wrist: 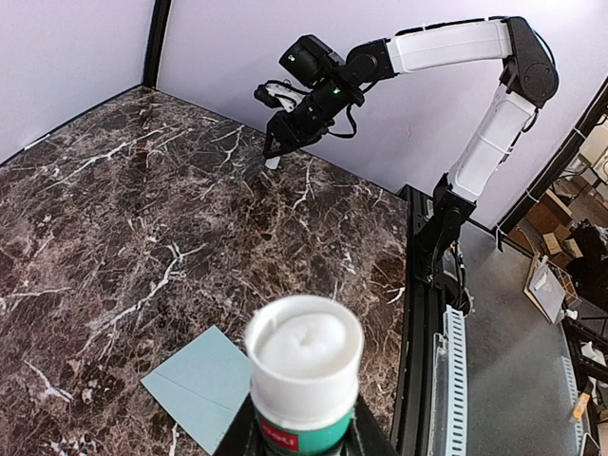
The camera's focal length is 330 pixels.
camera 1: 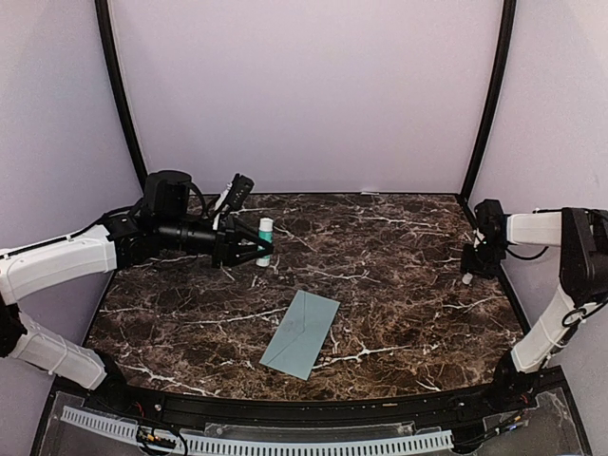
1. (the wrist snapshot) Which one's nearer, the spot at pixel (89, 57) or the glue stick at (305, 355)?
The glue stick at (305, 355) is in front.
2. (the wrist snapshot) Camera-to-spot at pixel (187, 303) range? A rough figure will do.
Roughly 37 centimetres from the viewpoint.
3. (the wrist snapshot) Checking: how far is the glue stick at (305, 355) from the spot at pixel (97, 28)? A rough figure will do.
Roughly 73 centimetres in a straight line.
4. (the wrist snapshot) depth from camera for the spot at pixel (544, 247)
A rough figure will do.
268 centimetres from the camera.
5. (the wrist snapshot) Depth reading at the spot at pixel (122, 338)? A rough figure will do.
It's about 31 centimetres away.
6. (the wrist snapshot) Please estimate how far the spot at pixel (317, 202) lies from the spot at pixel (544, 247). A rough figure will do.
The distance is about 326 centimetres.
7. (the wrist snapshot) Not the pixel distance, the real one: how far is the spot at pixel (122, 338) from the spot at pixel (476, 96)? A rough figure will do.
approx 75 centimetres
